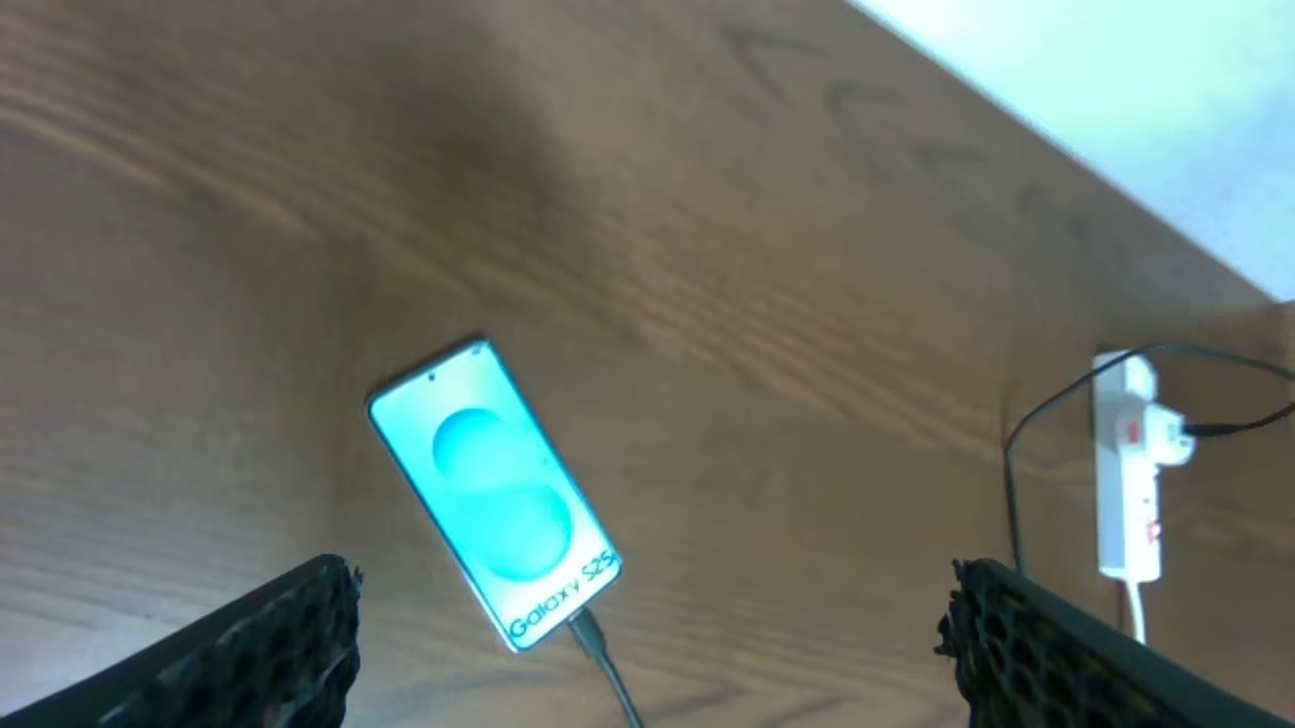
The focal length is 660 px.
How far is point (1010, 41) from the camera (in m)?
0.554
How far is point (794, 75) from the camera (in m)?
0.492
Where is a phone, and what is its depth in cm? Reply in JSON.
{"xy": [496, 488], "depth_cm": 32.7}
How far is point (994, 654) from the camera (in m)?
0.084
